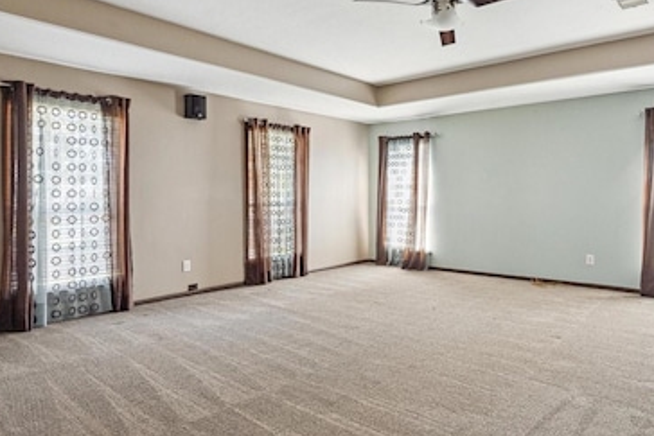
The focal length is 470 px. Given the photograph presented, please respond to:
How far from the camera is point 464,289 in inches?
226

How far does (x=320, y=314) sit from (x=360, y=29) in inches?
109

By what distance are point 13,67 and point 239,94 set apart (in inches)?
86.6

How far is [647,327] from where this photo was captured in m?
3.92

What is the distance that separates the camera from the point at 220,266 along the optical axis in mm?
6160

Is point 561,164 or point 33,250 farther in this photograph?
point 561,164

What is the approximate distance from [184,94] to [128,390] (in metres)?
3.63

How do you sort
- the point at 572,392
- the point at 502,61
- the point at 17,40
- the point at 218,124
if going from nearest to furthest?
1. the point at 572,392
2. the point at 17,40
3. the point at 502,61
4. the point at 218,124

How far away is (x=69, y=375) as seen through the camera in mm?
3464

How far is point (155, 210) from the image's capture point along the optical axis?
558 cm

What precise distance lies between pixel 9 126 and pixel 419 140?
5026 mm

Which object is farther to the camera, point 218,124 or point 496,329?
point 218,124

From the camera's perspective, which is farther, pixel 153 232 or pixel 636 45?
pixel 153 232

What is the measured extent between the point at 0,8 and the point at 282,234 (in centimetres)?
406

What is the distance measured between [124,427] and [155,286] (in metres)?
3.07

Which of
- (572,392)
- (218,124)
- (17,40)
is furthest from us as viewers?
(218,124)

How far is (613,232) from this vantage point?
5.34 m

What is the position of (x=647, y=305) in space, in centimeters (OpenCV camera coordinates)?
(338, 92, 462)

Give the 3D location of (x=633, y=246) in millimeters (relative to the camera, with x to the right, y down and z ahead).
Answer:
(3645, 338, 5202)

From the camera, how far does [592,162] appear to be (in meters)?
5.47

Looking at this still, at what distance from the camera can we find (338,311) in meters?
4.91

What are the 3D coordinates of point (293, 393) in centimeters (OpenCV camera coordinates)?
(-18, 107, 299)

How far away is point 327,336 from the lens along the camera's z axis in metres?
4.10
